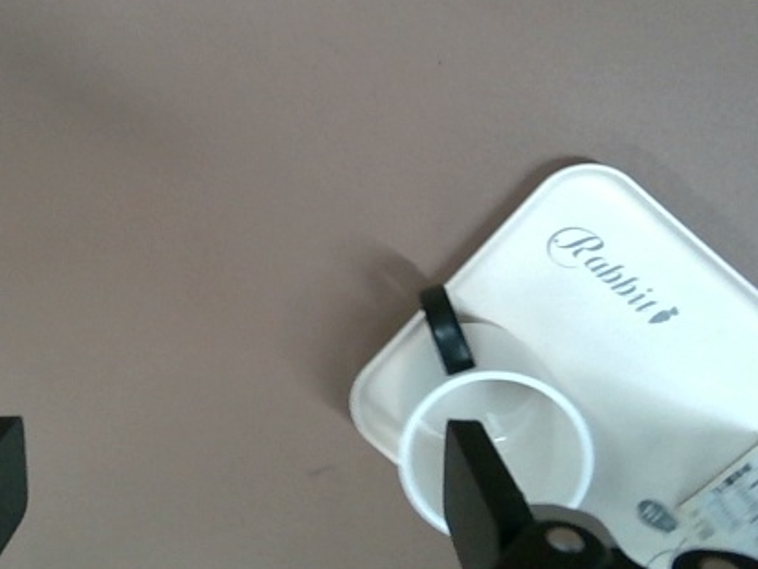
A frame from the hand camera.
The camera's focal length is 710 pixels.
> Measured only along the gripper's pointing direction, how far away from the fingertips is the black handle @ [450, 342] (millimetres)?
Around 198 millimetres
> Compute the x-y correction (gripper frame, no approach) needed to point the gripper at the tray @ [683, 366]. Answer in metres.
Right by 0.252 metres, down by 0.066 metres
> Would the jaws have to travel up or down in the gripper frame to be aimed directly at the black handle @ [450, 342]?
Down
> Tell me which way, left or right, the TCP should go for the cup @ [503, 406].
Right
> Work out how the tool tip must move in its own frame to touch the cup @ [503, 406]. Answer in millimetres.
Right by 148 millimetres, down by 95 millimetres, forward by 264 millimetres
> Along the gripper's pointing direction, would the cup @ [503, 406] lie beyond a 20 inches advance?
No
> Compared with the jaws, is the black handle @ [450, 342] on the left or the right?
Right
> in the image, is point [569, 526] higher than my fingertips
No
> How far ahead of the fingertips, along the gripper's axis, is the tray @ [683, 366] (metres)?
Around 0.254 metres
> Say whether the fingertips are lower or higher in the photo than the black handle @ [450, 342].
Lower
